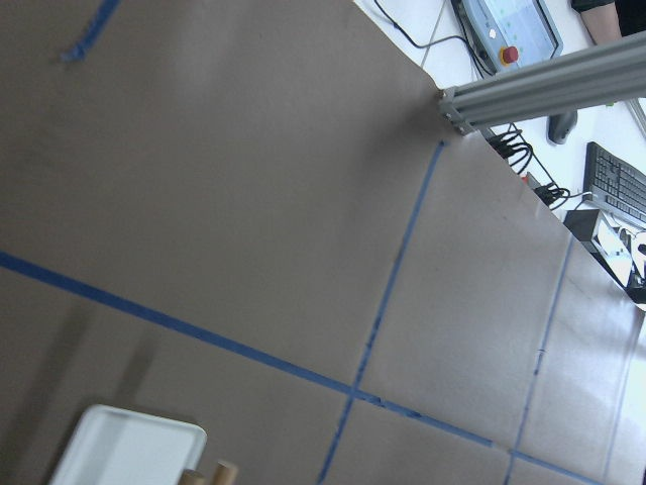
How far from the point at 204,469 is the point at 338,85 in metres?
0.408

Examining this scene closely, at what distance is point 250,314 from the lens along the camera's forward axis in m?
0.452

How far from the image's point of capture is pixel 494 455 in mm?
720

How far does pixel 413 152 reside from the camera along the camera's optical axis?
1.935 feet

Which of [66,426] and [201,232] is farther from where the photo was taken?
[201,232]

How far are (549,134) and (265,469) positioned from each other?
0.891m

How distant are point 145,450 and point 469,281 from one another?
0.469m

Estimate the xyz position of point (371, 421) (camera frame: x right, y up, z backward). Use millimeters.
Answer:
(57, -208, -555)

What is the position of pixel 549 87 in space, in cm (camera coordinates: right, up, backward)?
(24.6, 17.1, -50.9)

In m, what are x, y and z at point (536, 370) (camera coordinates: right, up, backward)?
(0.361, -0.212, -0.795)

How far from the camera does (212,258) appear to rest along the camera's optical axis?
1.399 ft

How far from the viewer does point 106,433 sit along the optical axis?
37.1 centimetres

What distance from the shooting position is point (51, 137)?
346mm

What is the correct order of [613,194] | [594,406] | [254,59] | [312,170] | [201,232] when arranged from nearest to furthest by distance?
[201,232], [254,59], [312,170], [594,406], [613,194]

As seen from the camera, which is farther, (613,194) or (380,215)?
(613,194)

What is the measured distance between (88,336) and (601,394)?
0.994 meters

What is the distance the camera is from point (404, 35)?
73.2cm

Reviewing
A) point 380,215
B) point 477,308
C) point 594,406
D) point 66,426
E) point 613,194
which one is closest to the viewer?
point 66,426

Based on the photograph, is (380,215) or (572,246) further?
(572,246)

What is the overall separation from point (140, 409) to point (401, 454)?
13.49 inches

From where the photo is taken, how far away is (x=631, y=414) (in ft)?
3.538

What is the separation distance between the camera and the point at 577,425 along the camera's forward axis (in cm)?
90.2

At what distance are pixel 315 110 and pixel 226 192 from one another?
138 millimetres
